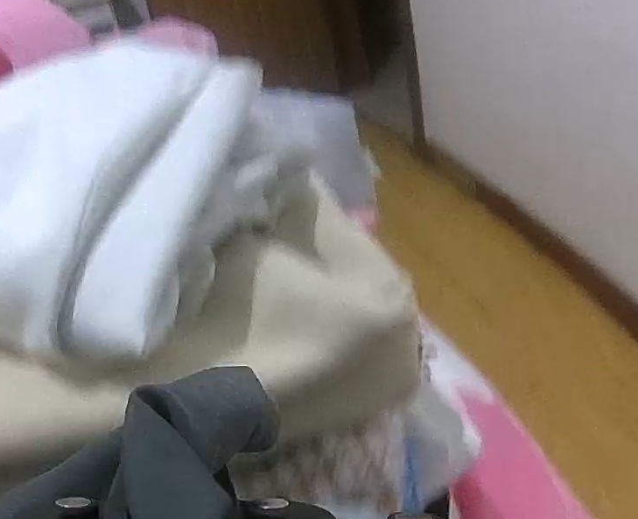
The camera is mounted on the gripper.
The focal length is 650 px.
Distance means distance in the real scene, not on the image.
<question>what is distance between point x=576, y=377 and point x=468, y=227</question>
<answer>Best guess: 61.9 cm.</answer>
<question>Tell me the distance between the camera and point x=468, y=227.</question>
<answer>That's 172.2 cm.</answer>
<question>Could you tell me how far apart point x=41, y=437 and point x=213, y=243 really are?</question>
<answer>I'd say 8.7 cm.</answer>
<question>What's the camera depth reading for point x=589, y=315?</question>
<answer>Depth: 134.5 cm.</answer>
